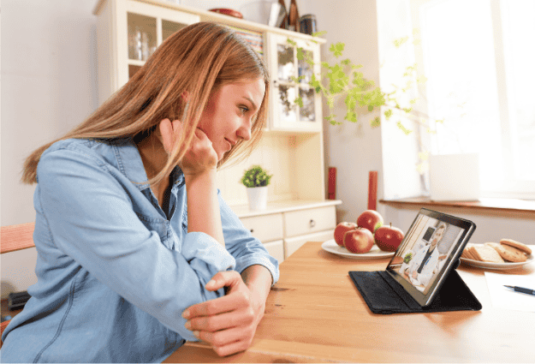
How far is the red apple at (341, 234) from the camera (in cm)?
114.4
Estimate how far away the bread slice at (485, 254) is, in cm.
90.1
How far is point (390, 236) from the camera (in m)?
1.070
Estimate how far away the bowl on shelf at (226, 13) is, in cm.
220.5
